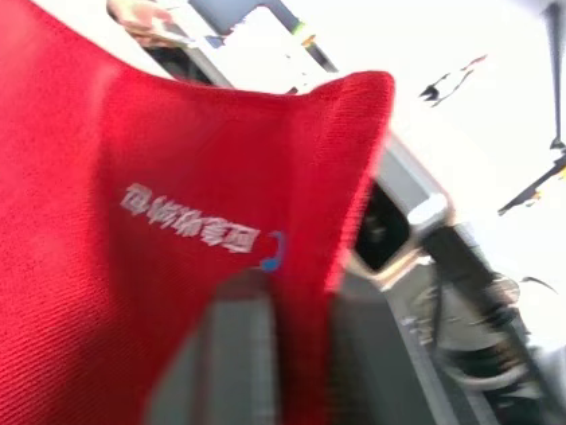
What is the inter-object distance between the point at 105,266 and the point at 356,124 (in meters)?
0.060

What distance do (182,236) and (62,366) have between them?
0.035 meters

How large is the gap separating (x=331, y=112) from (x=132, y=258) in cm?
5.1

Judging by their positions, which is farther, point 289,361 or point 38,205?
point 38,205

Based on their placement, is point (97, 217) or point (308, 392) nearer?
point (308, 392)

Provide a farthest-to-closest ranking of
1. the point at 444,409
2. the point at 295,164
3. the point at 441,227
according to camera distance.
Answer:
1. the point at 441,227
2. the point at 295,164
3. the point at 444,409

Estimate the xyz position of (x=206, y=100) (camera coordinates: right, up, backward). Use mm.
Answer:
(-18, 26, -126)

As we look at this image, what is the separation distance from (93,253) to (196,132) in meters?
0.036

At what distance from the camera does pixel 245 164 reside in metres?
0.114

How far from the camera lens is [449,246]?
14.9cm

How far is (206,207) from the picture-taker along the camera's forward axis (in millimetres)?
113

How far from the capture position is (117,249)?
0.114 meters

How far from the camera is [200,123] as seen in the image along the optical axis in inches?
4.86

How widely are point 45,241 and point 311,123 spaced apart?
2.49 inches

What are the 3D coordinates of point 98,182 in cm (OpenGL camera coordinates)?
(-4.6, 0.7, -13.0)

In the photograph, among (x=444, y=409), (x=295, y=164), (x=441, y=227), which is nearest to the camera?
(x=444, y=409)

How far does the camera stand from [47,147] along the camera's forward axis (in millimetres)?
128

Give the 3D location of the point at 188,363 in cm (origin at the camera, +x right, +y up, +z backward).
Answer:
(-1.2, -2.0, -6.7)

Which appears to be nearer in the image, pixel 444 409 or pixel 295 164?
pixel 444 409

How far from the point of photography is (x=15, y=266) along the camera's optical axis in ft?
0.349

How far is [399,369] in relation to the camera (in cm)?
6.7

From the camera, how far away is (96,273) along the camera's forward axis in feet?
0.360

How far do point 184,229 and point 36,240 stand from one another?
3.3cm
